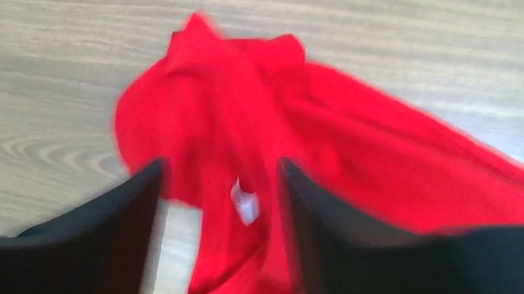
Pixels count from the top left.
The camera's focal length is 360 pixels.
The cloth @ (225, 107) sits 24.8 centimetres from the camera.
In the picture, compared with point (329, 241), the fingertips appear higher.
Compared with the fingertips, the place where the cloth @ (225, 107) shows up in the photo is higher.
